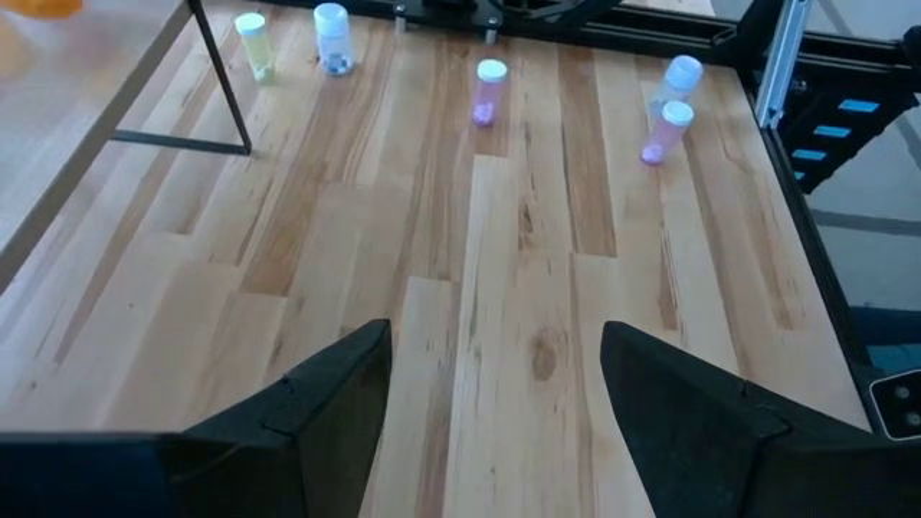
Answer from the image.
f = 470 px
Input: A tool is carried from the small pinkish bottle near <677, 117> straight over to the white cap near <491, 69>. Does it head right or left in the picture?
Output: Left
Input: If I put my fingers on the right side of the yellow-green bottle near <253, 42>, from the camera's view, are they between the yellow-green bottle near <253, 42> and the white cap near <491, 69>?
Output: Yes
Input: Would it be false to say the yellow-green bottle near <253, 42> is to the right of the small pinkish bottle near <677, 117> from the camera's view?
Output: Yes
